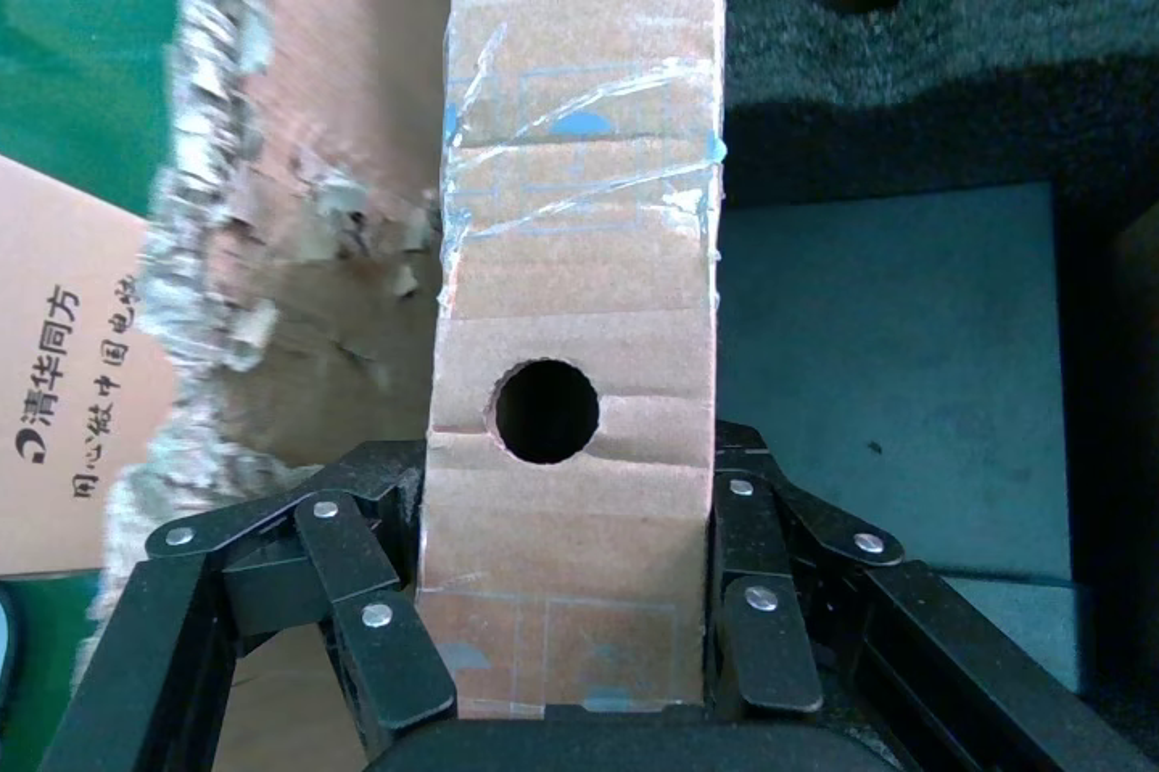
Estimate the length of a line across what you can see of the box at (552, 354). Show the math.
Real size ≈ 5.1 cm
Endpoints: (436, 349), (714, 363)
Size in the image = √((714 − 436)² + (363 − 349)²) = 278 px
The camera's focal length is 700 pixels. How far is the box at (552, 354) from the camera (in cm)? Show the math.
Depth = focal length × real size ÷ size in the image = 700 × 5.1 ÷ 278 = 12.8 cm
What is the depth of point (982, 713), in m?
0.083
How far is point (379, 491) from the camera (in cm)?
12.8
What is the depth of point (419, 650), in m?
0.085
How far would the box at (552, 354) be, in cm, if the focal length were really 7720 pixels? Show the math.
Depth = focal length × real size ÷ size in the image = 7720 × 5.1 ÷ 278 = 141.6 cm
